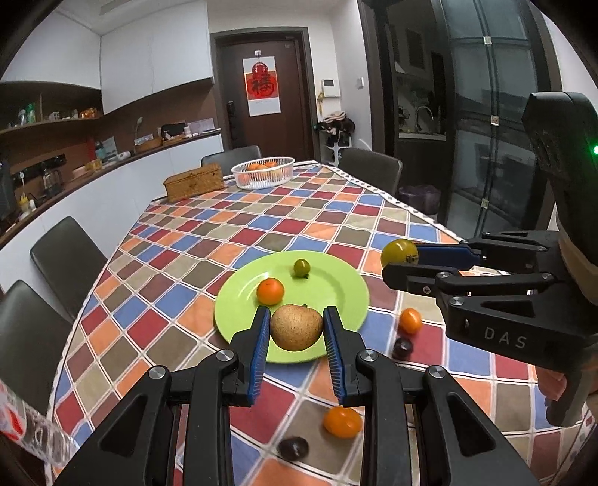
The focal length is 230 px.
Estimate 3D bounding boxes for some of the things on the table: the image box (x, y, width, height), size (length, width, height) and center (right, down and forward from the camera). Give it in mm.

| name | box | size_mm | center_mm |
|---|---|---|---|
| black olive | [392, 336, 21, 24] | [25, 22, 21] | [123, 127, 232] |

